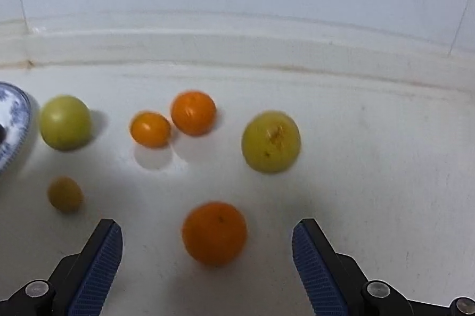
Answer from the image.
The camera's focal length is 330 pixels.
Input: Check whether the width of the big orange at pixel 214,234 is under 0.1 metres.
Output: Yes
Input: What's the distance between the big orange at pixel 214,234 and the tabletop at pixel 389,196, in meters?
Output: Approximately 0.163 metres.
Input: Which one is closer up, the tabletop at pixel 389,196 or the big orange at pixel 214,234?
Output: I'd say the big orange.
